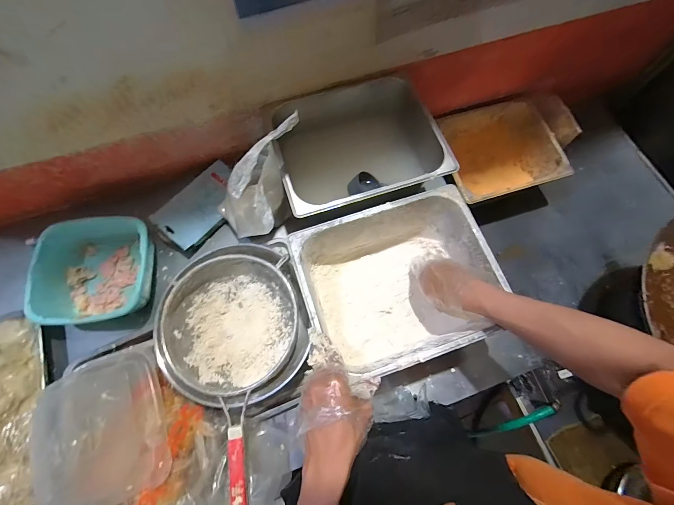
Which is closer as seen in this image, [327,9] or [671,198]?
[327,9]

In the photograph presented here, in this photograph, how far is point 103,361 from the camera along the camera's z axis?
1.638 ft

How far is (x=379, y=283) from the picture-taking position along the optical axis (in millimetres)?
627

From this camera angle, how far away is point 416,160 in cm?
70.0

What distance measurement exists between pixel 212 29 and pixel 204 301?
458 mm

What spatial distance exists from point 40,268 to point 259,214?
435 mm

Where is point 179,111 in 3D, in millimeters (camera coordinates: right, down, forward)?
(-297, -266, 562)

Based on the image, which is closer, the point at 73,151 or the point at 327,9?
the point at 327,9

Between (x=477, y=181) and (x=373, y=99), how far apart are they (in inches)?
17.89

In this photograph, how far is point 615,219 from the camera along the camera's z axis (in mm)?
932

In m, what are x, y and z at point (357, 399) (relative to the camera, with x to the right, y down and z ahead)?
(0.027, 0.191, 0.388)

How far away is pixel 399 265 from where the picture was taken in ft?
2.13

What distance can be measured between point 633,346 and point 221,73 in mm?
693

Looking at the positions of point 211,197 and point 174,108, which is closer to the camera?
point 174,108

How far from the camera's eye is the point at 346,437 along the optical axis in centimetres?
35.4

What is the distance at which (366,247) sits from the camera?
25.10 inches

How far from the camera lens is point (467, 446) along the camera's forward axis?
367 millimetres

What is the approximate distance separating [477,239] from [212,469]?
22.91 inches

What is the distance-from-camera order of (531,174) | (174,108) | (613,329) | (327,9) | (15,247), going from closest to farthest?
(613,329)
(327,9)
(174,108)
(15,247)
(531,174)

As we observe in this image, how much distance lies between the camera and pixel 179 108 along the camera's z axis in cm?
55.6

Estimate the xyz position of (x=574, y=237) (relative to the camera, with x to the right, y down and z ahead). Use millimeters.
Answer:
(710, -44, 892)

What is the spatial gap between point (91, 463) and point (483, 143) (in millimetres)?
1133

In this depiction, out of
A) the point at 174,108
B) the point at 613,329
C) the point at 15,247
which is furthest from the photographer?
the point at 15,247
